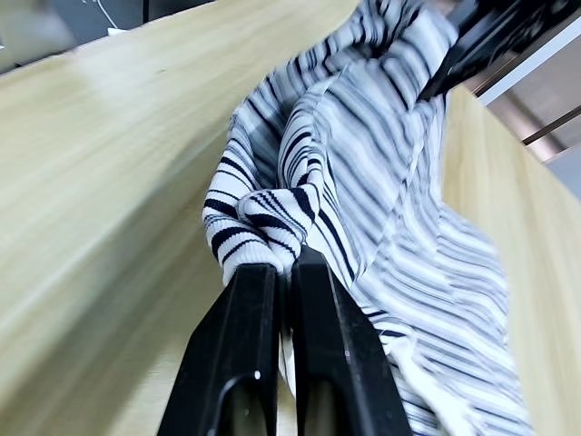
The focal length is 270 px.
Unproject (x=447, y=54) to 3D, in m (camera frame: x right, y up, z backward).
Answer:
(0.080, 0.091, -0.139)

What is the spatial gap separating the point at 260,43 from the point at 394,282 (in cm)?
25.3

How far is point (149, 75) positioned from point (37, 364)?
0.176m

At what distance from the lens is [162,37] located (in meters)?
0.207

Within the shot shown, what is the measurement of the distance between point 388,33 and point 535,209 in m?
0.458

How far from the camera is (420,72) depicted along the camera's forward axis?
5.40 inches

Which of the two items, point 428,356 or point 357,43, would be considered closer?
point 357,43

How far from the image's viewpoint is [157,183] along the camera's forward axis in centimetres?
15.3

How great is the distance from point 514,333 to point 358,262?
0.693ft

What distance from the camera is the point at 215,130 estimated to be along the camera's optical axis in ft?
0.626

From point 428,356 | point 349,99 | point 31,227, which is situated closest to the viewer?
point 31,227

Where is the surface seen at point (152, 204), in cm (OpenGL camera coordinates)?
(-7.3, 1.5, -14.6)

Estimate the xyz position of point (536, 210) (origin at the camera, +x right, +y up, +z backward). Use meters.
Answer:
(0.393, 0.038, -0.436)

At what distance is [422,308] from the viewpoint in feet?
0.663

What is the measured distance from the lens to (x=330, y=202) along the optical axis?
0.127 meters

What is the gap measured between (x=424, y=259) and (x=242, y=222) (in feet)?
0.604

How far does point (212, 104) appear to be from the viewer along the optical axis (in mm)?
200

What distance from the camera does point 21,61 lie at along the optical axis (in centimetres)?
14.4

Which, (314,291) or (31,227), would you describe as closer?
(314,291)

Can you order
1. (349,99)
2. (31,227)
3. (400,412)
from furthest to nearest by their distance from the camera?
(349,99) > (31,227) > (400,412)

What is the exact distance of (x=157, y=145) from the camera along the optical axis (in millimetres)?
164

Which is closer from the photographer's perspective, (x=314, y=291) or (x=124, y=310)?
(x=314, y=291)

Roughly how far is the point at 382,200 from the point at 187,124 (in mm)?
133
